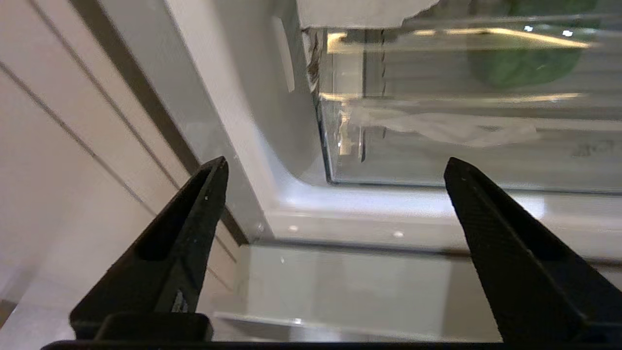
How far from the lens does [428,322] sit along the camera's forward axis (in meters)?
0.21

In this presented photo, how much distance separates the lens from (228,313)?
0.23 m

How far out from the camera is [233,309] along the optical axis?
0.23 m

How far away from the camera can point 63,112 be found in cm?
16.0

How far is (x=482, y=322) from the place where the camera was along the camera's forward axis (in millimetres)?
200

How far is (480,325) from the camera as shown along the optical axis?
0.652 ft

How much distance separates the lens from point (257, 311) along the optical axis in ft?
0.75
